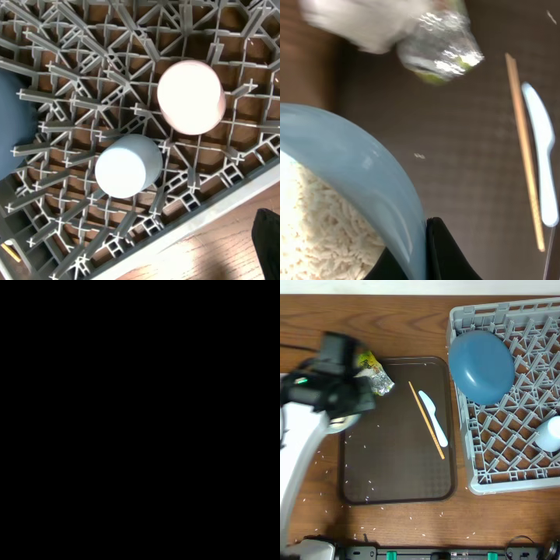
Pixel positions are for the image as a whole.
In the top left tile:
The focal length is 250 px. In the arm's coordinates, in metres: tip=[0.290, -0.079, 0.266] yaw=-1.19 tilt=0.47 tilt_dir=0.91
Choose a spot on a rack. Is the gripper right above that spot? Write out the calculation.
Rack: at (110, 39)
Going straight down, the gripper lands at: (172, 158)
Error right in the picture: about -0.090 m
Error up in the picture: about 0.172 m
Picture right, in the arm's axes = (cos(yaw), sin(yaw)) = (cos(-1.19), sin(-1.19)) = (0.372, -0.928)
Picture up, in the arm's axes = (-sin(yaw), cos(yaw)) = (0.928, 0.372)
Move = error right * picture right + error up * picture up = -0.090 * (0.372, -0.928) + 0.172 * (0.928, 0.372) = (0.126, 0.148) m
Goal = tip + move = (0.290, -0.079) + (0.126, 0.148) = (0.416, 0.069) m
Distance to move = sqrt(0.126^2 + 0.148^2) = 0.194 m
Lined up (within 0.02 m)? 0.194 >= 0.02, so no
